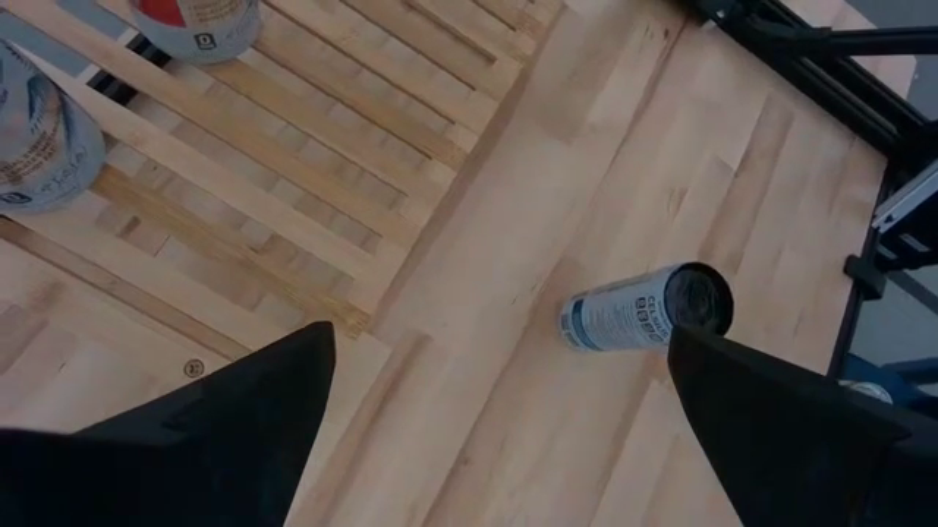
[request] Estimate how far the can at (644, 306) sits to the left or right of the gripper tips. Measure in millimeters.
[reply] Approximately 105 millimeters to the right.
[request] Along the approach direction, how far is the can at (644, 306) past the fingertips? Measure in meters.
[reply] That'd be 0.196 meters.
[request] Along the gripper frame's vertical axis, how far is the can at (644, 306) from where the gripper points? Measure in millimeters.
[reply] The gripper should go 79 millimeters down.
